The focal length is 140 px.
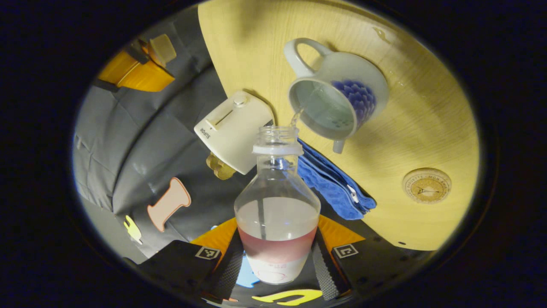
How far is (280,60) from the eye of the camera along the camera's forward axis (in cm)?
15.8

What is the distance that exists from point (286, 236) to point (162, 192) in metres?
0.613

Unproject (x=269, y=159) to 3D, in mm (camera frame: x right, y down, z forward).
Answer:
(-2, 2, 90)

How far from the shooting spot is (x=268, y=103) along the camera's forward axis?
300mm

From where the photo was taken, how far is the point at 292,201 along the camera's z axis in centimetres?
8.3

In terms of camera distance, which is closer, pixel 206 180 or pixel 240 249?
pixel 240 249

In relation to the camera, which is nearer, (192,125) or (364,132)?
(364,132)

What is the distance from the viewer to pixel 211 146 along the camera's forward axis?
0.854 ft

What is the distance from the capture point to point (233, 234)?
95mm

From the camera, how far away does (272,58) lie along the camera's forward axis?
0.163 meters

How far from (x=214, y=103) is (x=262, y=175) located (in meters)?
0.549

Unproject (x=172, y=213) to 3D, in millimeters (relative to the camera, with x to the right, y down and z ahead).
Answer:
(-413, 259, 399)

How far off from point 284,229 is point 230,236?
49 millimetres

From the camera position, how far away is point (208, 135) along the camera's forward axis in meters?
0.261

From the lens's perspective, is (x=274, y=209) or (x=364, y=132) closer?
(x=274, y=209)

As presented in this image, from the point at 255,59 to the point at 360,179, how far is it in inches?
14.63

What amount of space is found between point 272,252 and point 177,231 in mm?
566

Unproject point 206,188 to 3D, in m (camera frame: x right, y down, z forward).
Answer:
(-0.241, 0.128, 0.436)

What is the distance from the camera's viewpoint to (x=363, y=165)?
236mm

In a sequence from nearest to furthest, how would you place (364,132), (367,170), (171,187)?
(364,132), (367,170), (171,187)

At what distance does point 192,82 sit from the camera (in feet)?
1.540

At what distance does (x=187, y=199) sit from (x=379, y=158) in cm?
58.8

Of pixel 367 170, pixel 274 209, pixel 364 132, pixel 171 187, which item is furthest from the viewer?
pixel 171 187
